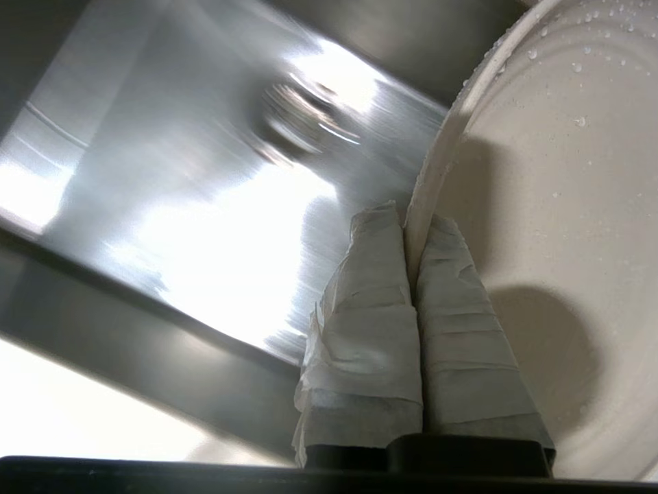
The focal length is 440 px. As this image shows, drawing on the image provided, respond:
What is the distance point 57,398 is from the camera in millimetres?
290

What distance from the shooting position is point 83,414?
0.957 feet

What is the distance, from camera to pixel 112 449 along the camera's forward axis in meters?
0.291

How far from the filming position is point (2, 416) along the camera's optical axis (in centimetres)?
28.6

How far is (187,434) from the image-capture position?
0.971ft

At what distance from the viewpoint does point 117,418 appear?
0.294 metres

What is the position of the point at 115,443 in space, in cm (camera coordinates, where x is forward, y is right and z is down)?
(29.5, -13.8, 12.7)

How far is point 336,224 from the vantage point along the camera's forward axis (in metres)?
0.513

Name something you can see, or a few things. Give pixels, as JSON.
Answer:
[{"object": "wet cream-white plate", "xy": [608, 206]}]

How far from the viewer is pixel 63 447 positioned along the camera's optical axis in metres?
0.290
